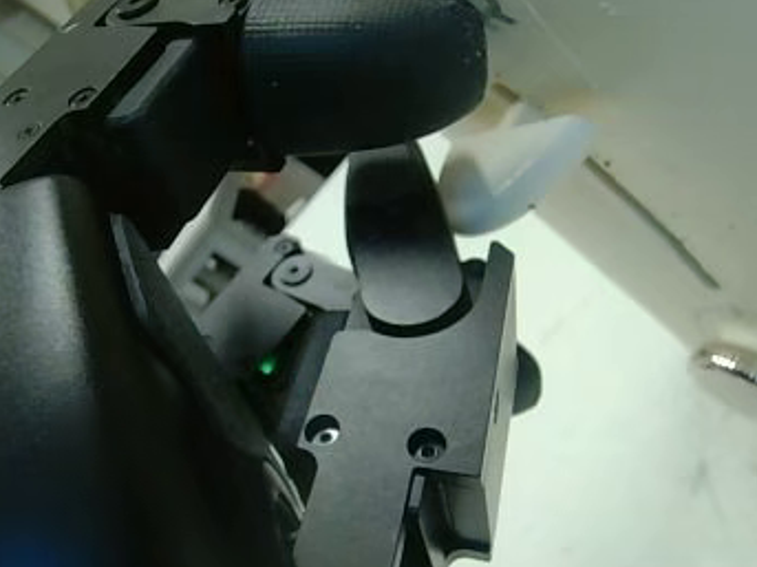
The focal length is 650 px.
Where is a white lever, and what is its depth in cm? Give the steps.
Location: (519, 164)
Opposite edges: (504, 127), (531, 209)
Apparent span = √((531 − 504)² + (209 − 127)²) = 86 px
Actual span ≈ 1.3 cm
Distance from the camera = focal length × actual span ÷ apparent span = 650 × 1.3 ÷ 86 = 9.8 cm
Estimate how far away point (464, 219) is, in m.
0.086
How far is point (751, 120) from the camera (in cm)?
9.0
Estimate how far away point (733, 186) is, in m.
0.103
